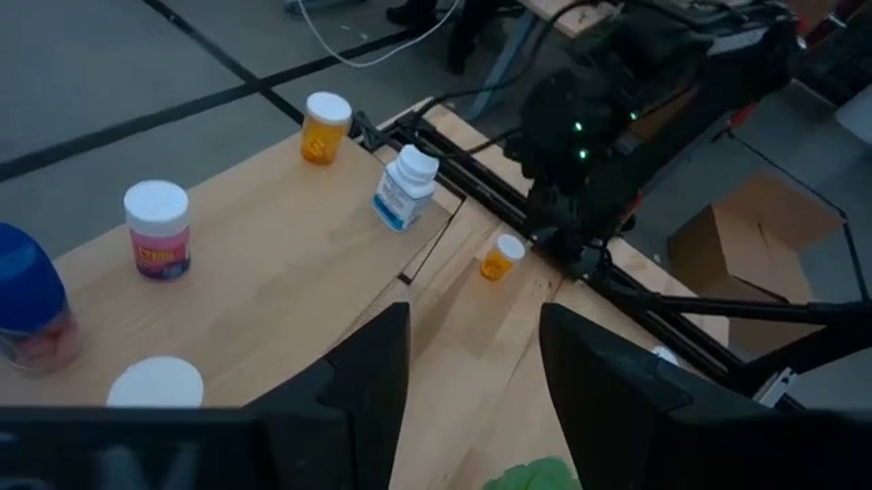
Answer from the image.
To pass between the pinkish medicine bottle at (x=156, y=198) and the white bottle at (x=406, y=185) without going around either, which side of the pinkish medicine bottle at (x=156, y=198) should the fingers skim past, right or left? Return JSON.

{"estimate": "right"}

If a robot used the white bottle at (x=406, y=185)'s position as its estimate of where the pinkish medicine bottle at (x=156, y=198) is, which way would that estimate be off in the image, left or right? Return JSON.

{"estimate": "right"}

